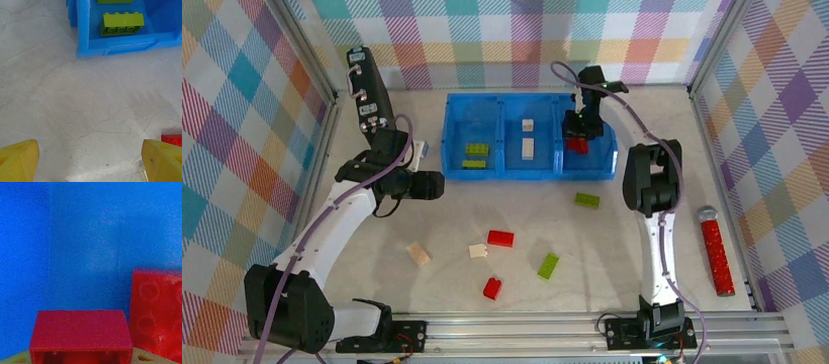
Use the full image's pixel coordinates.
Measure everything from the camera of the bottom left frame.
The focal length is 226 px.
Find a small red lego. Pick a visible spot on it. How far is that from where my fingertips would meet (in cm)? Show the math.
Where the fingertips would meet: at (82, 361), depth ~ 9.3 cm
Small red lego: at (81, 359), depth ~ 6.9 cm
Ahead = object depth - fingertip depth = 6.9 - 9.3 = -2.4 cm
Right of the fingertips ~ -0.1 cm
Down from the fingertips ~ -1.0 cm
Straight-line distance = sqrt(ahead**2 + right**2 + down**2) = sqrt((-2.4)**2 + (-0.1)**2 + (-1.0)**2) = 2.6 cm
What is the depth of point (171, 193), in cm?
11.5
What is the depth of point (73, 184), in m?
0.129
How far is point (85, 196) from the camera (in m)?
0.127
